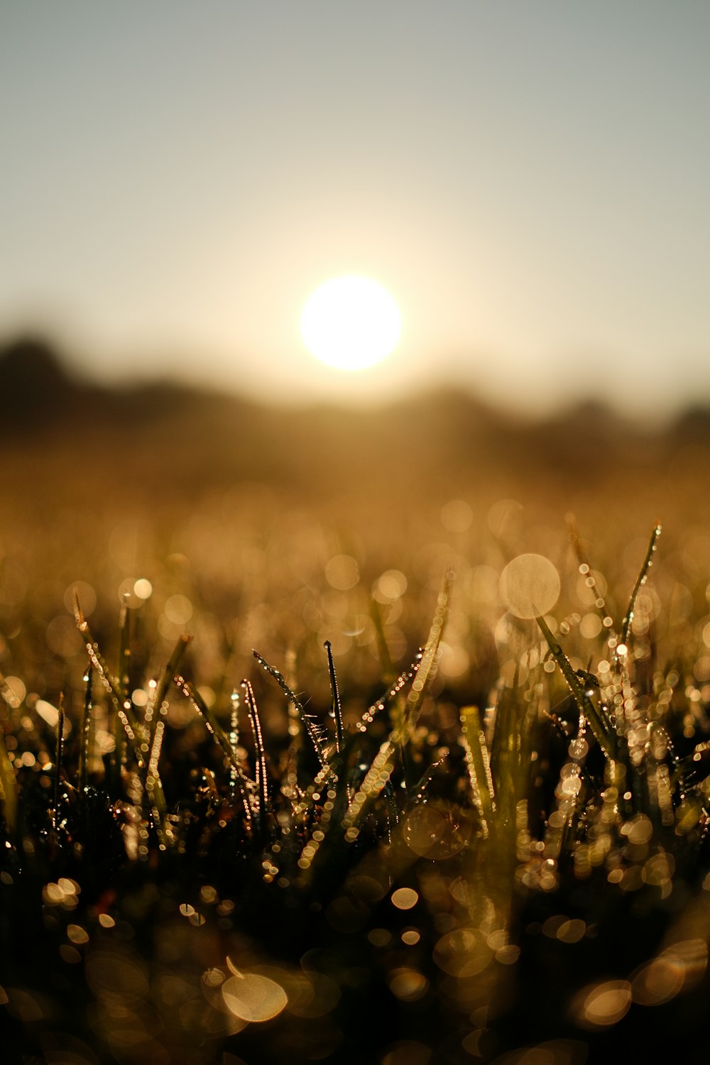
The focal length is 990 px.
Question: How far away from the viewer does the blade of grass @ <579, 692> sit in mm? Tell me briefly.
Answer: Depth: 186 mm.

